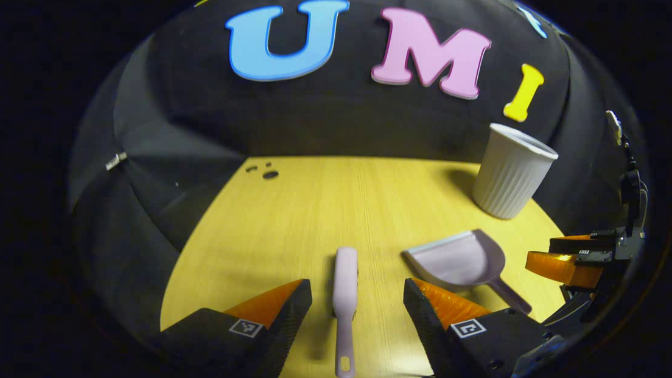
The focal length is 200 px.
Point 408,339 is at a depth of 0.173 m.
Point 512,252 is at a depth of 0.269 m.
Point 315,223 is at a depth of 0.381 m.
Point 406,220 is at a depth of 0.382 m.
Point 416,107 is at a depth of 0.457 m.
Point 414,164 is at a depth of 0.598 m.
